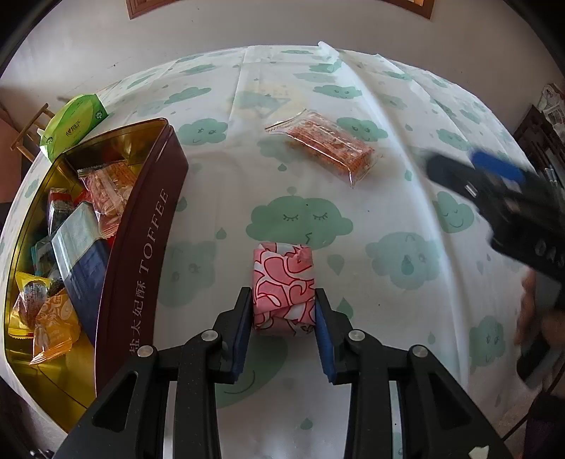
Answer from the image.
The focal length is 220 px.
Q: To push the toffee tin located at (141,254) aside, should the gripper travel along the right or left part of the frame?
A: left
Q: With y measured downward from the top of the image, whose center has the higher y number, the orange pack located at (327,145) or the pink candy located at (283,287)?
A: the pink candy
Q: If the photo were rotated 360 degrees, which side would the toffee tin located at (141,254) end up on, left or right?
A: left
